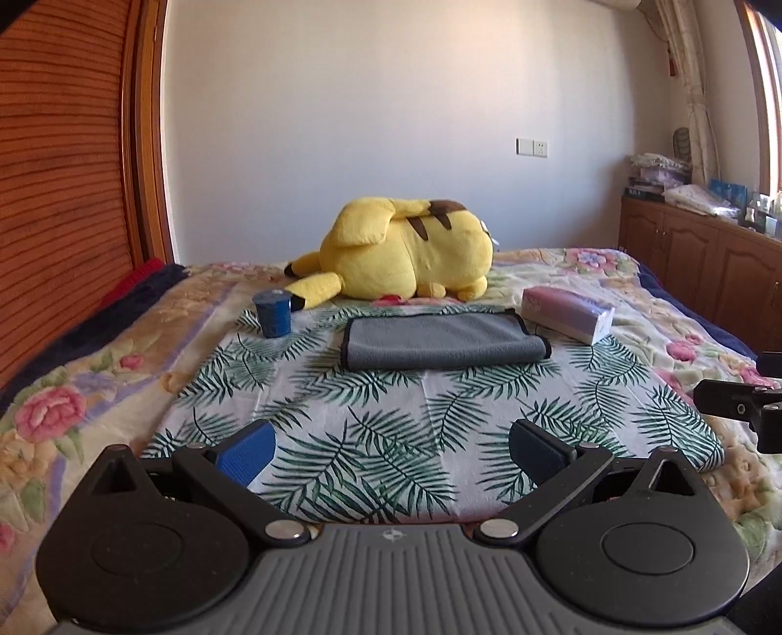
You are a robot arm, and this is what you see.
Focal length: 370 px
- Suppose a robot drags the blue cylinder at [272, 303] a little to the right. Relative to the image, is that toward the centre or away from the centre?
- toward the centre
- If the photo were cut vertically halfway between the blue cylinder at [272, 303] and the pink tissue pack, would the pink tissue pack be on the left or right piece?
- right
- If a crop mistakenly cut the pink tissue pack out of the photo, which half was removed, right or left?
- right
